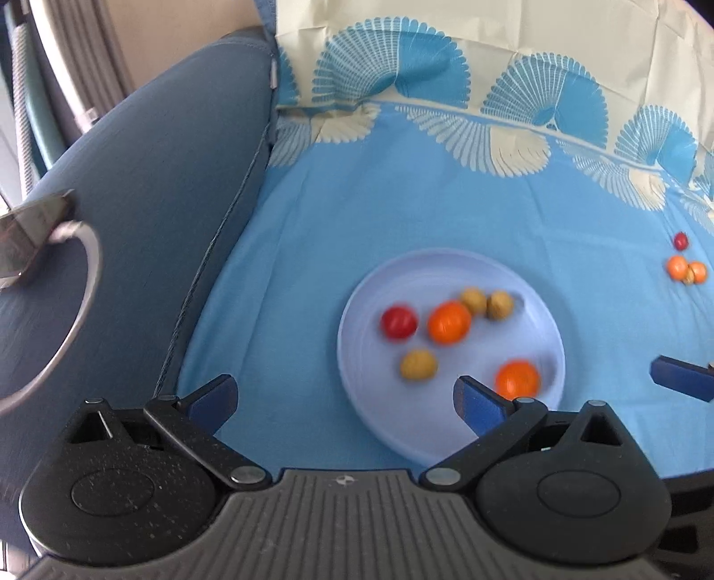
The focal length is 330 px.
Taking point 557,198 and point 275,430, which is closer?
point 275,430

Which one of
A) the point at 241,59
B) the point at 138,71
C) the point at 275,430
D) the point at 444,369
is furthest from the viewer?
the point at 138,71

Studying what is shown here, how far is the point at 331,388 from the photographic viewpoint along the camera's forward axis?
25.4 cm

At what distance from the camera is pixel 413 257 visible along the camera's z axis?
297 mm

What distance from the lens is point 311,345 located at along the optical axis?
0.28m

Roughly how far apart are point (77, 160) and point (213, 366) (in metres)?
0.22

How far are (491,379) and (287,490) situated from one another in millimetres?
234

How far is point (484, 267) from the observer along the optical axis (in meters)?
0.29

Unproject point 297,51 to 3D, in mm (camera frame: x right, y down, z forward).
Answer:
(-75, -369, 391)

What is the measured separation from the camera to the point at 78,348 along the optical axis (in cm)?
14.3

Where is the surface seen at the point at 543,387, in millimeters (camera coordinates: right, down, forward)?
(161, 73, 234)

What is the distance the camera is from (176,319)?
0.804 feet

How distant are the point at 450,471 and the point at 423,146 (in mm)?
433

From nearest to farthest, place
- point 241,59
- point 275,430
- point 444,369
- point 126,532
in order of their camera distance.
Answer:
point 126,532, point 275,430, point 444,369, point 241,59

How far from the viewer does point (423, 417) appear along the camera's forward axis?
0.23 metres

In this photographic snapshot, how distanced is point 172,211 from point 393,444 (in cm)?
24.4

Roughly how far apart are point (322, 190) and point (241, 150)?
10.9 cm

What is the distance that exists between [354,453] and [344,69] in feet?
1.60

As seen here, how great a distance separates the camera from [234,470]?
61 millimetres

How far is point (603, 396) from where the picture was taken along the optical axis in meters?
0.23

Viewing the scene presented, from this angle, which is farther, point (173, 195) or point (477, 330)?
point (477, 330)

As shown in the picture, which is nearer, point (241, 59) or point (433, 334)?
point (433, 334)

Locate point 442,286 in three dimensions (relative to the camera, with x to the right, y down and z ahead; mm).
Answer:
(85, -11, 295)
